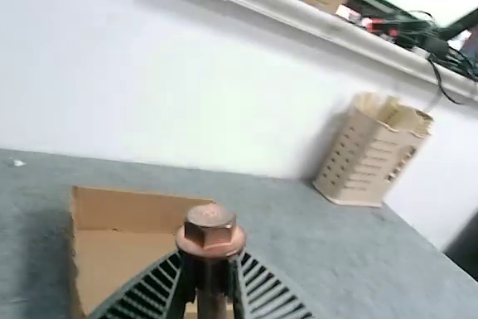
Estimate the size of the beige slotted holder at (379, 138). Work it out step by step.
True size ~ 20.8 cm
Edge pixels: (349, 204), (398, 103)
Size in pixels = sqrt((398 - 349)**2 + (204 - 103)**2) = 112 px
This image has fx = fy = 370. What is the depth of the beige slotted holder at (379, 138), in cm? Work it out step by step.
Distance = focal length * true size / size in pixels = 370 * 20.8 / 112 = 68.7 cm
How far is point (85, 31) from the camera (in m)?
0.42
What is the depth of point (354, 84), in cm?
63.8
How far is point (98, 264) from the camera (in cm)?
35.2
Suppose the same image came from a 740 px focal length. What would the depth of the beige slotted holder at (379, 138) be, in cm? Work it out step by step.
Distance = focal length * true size / size in pixels = 740 * 20.8 / 112 = 137.4 cm
